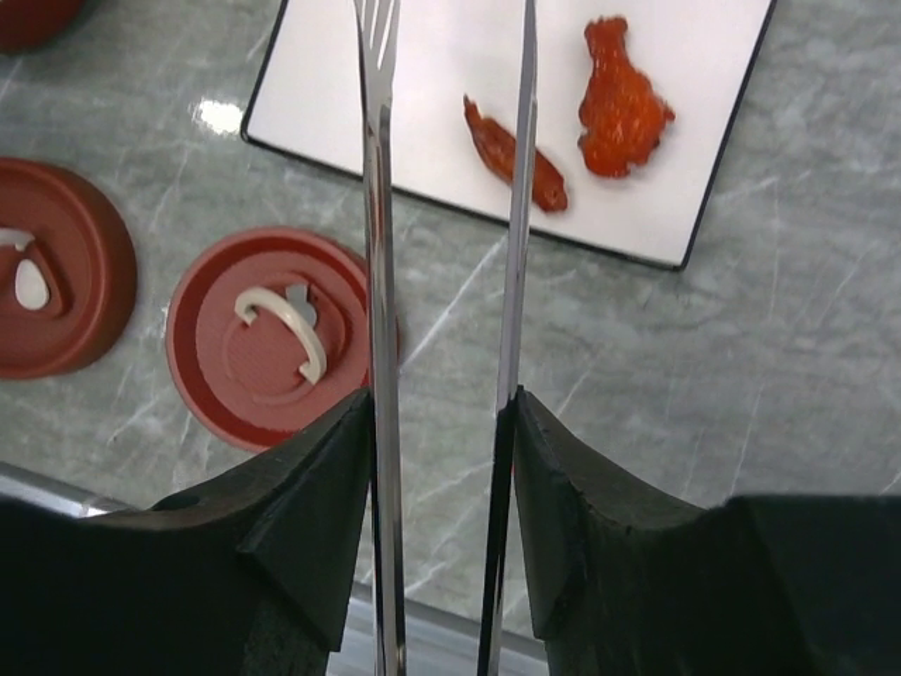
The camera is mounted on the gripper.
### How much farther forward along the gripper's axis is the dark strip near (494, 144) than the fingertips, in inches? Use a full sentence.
The forward distance from the fingertips along the approach axis to the dark strip near (494, 144) is 5.6 inches.

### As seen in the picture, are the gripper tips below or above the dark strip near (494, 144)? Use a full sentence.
In the picture, the gripper tips are below the dark strip near (494, 144).

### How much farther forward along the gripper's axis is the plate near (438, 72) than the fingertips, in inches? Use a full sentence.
The forward distance from the fingertips along the approach axis to the plate near (438, 72) is 7.1 inches.

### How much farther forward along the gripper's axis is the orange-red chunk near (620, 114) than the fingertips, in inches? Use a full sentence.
The forward distance from the fingertips along the approach axis to the orange-red chunk near (620, 114) is 5.5 inches.

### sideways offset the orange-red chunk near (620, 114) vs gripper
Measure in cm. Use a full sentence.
The side offset from the fingertips to the orange-red chunk near (620, 114) works out to 7.1 centimeters to the right.

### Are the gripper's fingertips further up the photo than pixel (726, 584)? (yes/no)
Yes.

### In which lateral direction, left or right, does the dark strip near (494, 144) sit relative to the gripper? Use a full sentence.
Relative to the end effector, the dark strip near (494, 144) falls on the right.

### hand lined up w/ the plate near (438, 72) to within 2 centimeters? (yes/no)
yes

